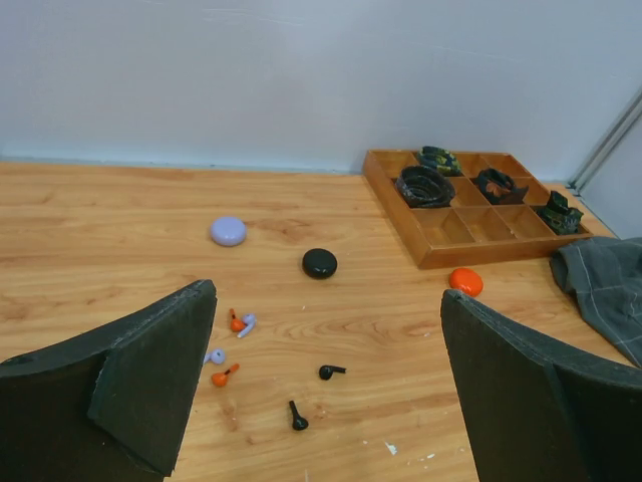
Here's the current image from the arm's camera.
### Where does the orange earbud at pixel (x=219, y=379) sit laterally compared with the fingertips? Reply in plain English.
The left/right displacement of the orange earbud at pixel (x=219, y=379) relative to the tool tip is 11.3 cm left.

### How far away from the viewer does the black earbud at pixel (x=326, y=371) sit? Reply in plain English.
Along the camera's viewing axis, the black earbud at pixel (x=326, y=371) is 43.9 cm out.

### What advance is still needed to bring the fingertips level with the orange earbud at pixel (x=219, y=379)? Reply in plain English.
The axial distance from the jaws to the orange earbud at pixel (x=219, y=379) is 6.9 cm.

